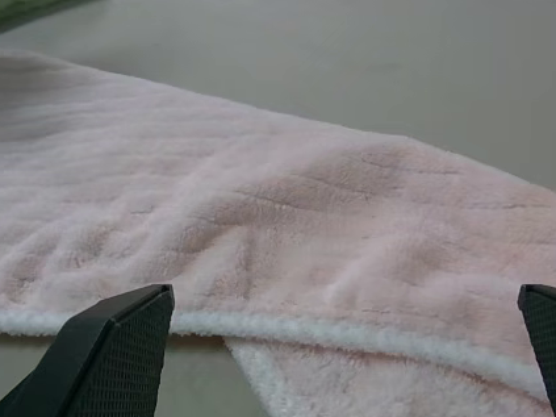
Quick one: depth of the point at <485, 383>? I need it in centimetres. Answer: 14.9 centimetres
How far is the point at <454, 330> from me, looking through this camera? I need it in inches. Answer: 6.2 inches
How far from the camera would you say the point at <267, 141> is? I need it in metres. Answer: 0.242 metres
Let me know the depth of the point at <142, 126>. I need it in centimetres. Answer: 26.7 centimetres
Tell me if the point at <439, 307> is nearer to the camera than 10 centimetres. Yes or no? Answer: no
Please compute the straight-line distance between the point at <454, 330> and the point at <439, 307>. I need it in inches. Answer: 0.4 inches
